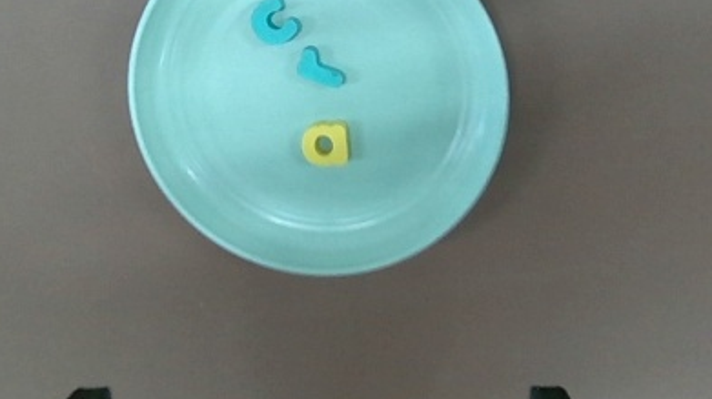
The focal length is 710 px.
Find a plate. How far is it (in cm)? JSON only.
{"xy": [308, 172], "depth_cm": 39.3}
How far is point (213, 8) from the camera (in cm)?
36.5
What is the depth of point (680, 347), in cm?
42.5
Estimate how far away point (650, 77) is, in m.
0.374
